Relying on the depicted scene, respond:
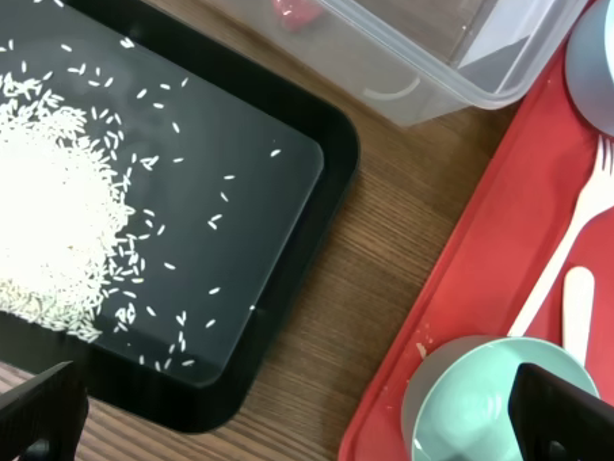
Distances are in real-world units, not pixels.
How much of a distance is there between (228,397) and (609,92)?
28.6cm

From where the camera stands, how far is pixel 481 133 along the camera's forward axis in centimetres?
29.5

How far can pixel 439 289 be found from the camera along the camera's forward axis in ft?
0.946

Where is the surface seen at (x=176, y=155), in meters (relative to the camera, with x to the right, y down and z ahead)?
(-0.076, -0.044, 0.255)

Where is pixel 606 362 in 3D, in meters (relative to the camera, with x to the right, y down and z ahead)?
(0.214, 0.094, 0.313)

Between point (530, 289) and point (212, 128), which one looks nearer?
point (212, 128)

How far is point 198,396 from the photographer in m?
0.252

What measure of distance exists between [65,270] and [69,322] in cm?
2.9

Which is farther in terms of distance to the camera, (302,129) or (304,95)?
(302,129)

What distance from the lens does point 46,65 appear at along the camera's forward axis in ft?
0.791

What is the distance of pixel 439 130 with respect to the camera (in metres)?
0.290

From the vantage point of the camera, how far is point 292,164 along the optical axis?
0.268 meters

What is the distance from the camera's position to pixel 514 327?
0.296 metres

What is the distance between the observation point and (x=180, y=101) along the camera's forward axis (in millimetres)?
255

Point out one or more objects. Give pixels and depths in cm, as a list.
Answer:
- black tray (275,258): 26.7 cm

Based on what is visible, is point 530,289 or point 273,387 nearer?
point 273,387

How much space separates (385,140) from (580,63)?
134mm

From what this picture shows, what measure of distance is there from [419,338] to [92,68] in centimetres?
25.6
